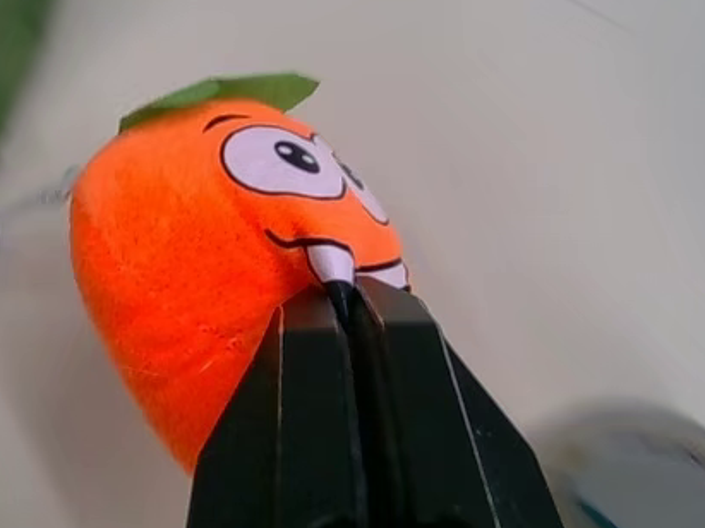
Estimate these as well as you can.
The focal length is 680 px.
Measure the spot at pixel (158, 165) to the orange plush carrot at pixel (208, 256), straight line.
approx. 2.0 centimetres
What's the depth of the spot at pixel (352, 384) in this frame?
approx. 7.1 centimetres
